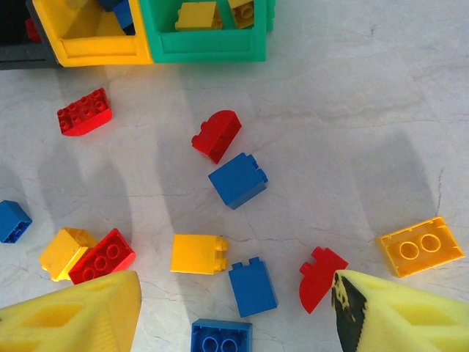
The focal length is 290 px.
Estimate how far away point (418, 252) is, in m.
0.213
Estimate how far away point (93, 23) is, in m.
0.364
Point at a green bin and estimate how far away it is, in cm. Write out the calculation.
Location: (204, 48)
Endpoints: (146, 31), (269, 31)
Apparent span = 269 - 146 = 123 px
Actual span ≈ 12.2 cm
Depth = focal length × actual span / apparent span = 290 × 12.2 / 123 = 28.8 cm
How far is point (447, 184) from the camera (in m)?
0.238
